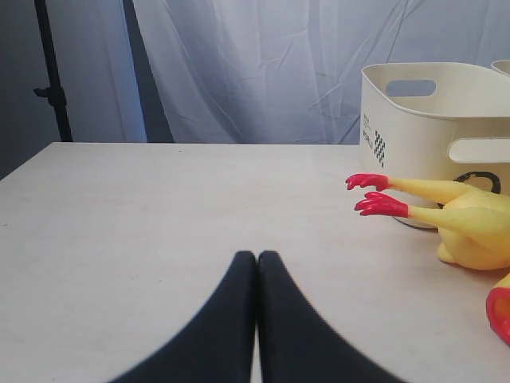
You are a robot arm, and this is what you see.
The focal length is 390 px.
What are the components, in m, of the vector that starts at the fingertips and ends at the red feet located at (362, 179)? Use camera axes x right, y down, z forward.
(0.106, -0.026, 0.272)
What is the 3D position of the small rubber chicken relative to the camera, given as x, y, z in m with axes x right, y down, z forward?
(0.194, 0.044, 0.352)
